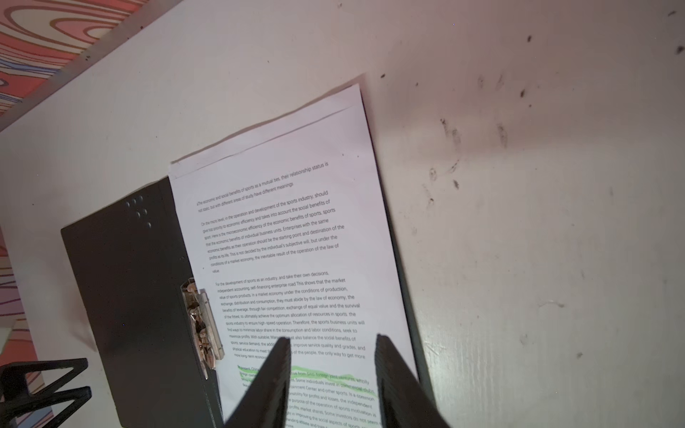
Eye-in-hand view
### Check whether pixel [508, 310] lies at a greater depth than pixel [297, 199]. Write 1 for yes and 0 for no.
0

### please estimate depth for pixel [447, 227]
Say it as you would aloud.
Sixteen centimetres

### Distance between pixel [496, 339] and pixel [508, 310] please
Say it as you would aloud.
Two centimetres

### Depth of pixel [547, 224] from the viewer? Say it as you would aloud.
Fourteen centimetres

